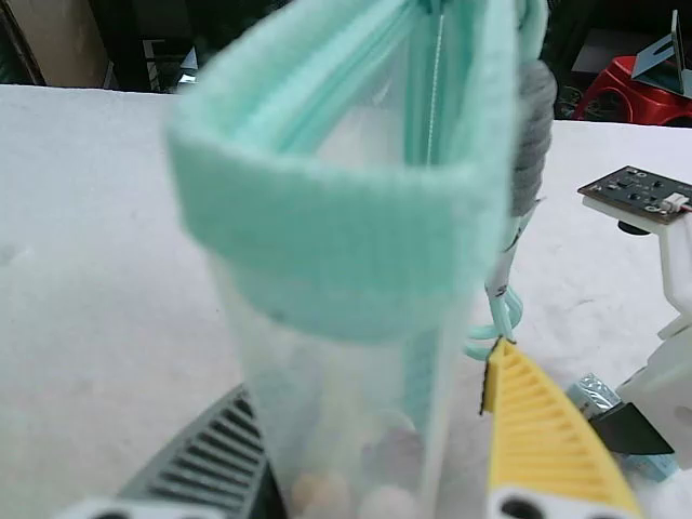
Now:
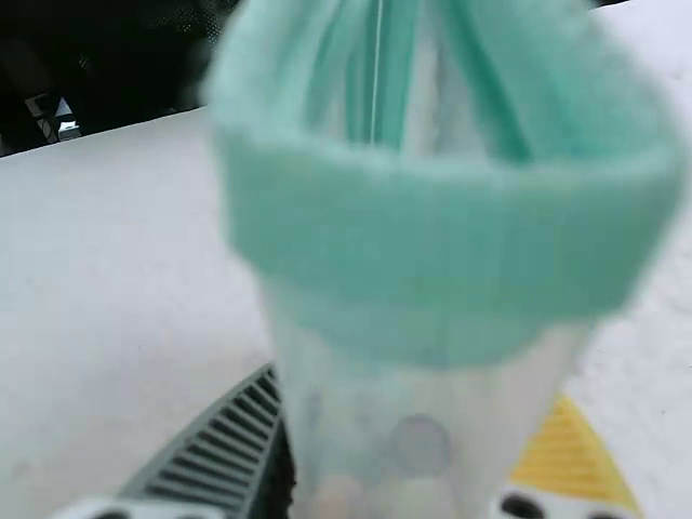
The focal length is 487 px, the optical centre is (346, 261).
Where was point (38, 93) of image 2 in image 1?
[159, 38]
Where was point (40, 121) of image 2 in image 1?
[150, 63]
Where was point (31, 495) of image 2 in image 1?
[83, 416]
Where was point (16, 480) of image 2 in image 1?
[72, 397]
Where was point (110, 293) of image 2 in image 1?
[201, 250]
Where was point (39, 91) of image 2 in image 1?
[160, 37]
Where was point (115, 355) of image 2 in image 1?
[192, 309]
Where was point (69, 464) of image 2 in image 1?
[126, 398]
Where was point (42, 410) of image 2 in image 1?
[114, 338]
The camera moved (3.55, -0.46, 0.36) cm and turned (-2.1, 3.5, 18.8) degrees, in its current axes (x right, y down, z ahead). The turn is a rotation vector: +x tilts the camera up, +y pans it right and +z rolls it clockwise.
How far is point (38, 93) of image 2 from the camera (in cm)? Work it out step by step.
Match in image 1: (159, 38)
Lens distortion: small
Corrected for the turn = (159, 38) rotated by (2.1, -3.5, -18.8) degrees = (53, 90)
Disparity in x = 53 - 38 = 15 px
Pixels from centre = 53 - 346 = -293 px
Depth = (focal length * move right - pixels from centre * move ahead) / disparity = (487 * 3.55 - (-293) * 0.36) / 15 = (1728.85 - (-105.48)) / 15 = 1834.33 / 15 = 122.3 cm
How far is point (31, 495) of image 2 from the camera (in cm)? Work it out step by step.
Match in image 1: (83, 416)
Lens distortion: small
Corrected for the turn = (83, 416) rotated by (2.1, -3.5, -18.8) degrees = (111, 484)
Disparity in x = 111 - 31 = 80 px
Pixels from centre = 111 - 346 = -235 px
Depth = (focal length * move right - pixels from centre * move ahead) / disparity = (487 * 3.55 - (-235) * 0.36) / 80 = (1728.85 - (-84.6)) / 80 = 1813.45 / 80 = 22.7 cm
